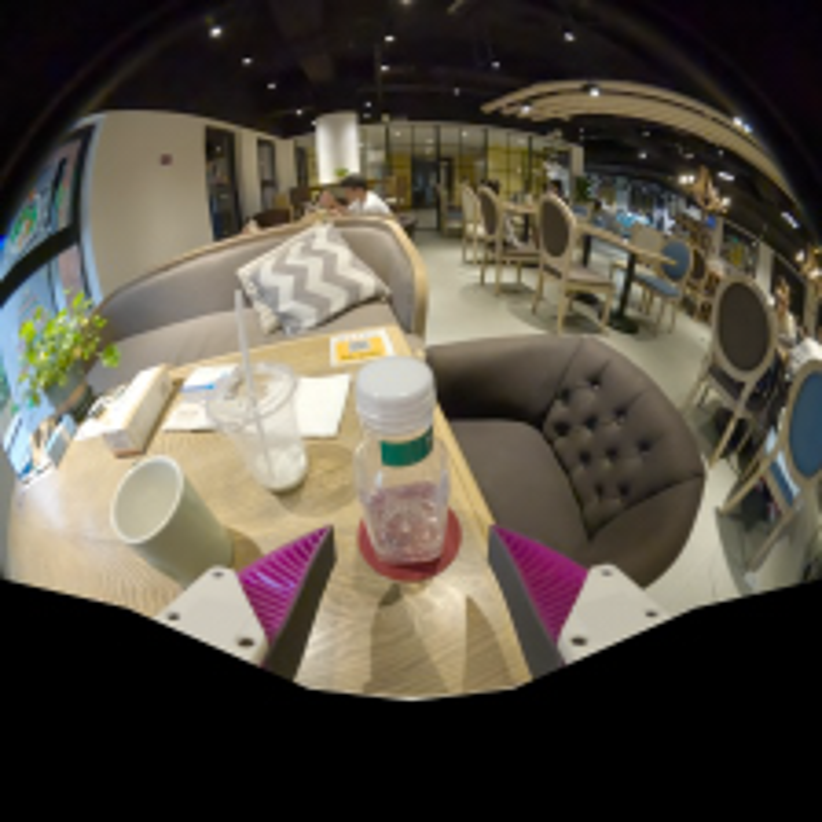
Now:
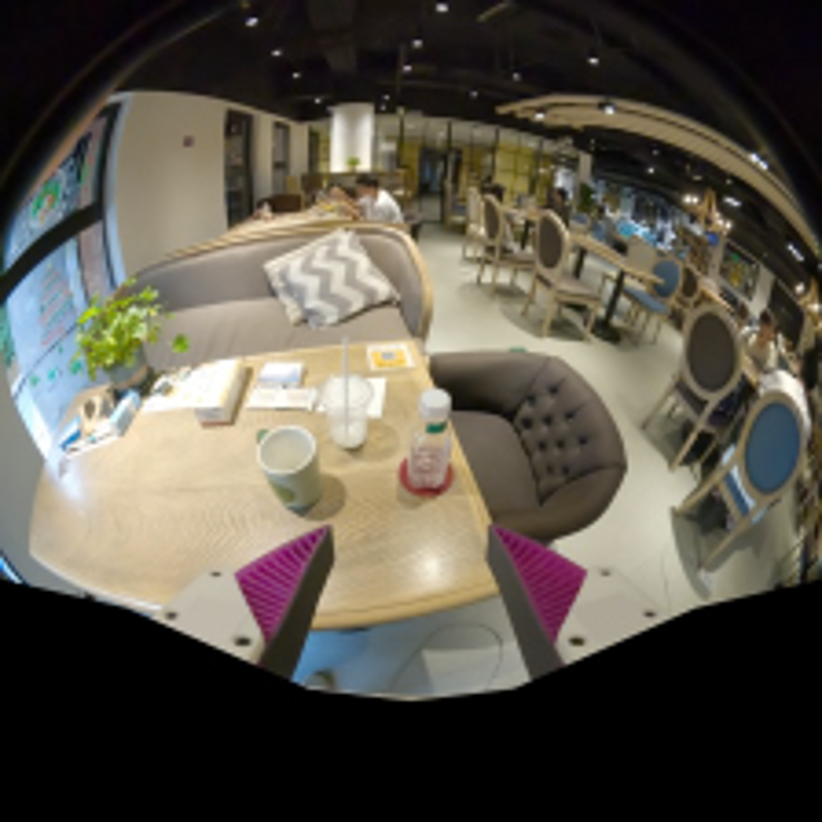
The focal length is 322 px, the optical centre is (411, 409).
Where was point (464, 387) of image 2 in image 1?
[473, 387]
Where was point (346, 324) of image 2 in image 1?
[326, 326]
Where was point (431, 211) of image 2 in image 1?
[427, 219]
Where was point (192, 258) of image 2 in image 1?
[163, 273]
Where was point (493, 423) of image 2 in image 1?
[516, 433]
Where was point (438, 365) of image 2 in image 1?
[436, 359]
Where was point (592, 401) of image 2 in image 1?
[649, 390]
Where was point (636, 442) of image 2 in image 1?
hidden
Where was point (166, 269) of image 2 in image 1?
[138, 287]
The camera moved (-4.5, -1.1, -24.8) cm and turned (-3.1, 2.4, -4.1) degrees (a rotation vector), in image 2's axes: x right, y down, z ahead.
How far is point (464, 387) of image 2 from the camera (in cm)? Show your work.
Same point in image 1: (473, 387)
Lens distortion: small
Corrected for the turn = (473, 387) rotated by (3.1, -2.4, 4.1) degrees = (461, 374)
Disparity in y = 374 - 387 = -13 px
Pixels from centre = 374 - 409 = -35 px
Depth = (focal length × move down - pixels from centre × move ahead) / disparity = (322 × (-1.1) - (-35) × (-24.8)) / (-13) = (-354.2 - 868) / (-13) = -1222.2 / (-13) = 94.0 cm
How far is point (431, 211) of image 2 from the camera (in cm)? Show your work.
Same point in image 1: (427, 219)
Lens distortion: too large to triangulate
Depth ≈ 536.0 cm
